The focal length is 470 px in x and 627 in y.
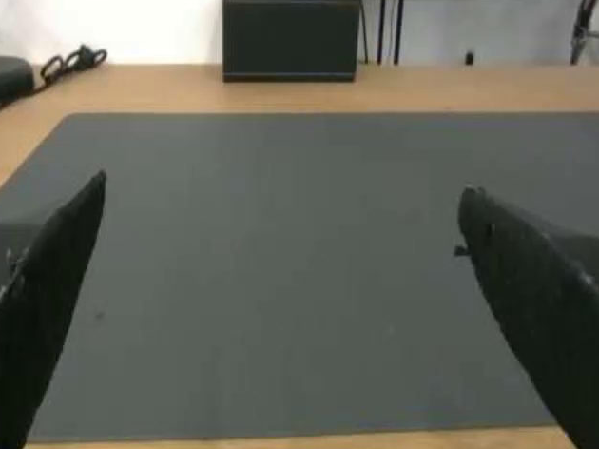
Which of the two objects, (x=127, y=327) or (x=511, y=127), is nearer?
(x=127, y=327)

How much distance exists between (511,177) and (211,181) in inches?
10.32

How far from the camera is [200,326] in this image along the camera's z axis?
24.1 centimetres

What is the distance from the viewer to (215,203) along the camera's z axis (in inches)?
14.10

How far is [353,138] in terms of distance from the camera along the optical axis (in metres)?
0.491

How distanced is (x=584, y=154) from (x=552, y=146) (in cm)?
2.7

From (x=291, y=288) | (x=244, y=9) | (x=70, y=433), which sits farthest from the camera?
(x=244, y=9)

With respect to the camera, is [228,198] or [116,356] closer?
[116,356]

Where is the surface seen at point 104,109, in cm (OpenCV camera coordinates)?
(-24.4, -10.7, 54.7)

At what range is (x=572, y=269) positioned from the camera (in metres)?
0.093

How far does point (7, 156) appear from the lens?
0.417m

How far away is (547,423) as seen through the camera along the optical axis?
216 mm

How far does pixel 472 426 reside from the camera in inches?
8.34

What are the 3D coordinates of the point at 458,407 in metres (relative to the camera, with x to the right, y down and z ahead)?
(0.070, 0.062, 0.219)

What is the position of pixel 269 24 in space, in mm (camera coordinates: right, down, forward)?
(-45, -219, 665)

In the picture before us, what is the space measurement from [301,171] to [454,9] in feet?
10.599

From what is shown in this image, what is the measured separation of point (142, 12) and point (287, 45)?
10.76 inches

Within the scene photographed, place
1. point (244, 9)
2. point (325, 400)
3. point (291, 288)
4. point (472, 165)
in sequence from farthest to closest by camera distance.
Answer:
point (244, 9) > point (472, 165) > point (291, 288) > point (325, 400)

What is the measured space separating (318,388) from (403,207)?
7.03 inches

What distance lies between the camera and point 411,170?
0.428 meters

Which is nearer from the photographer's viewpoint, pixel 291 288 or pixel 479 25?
pixel 291 288

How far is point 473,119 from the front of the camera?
0.566 metres

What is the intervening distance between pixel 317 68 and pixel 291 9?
0.076 metres
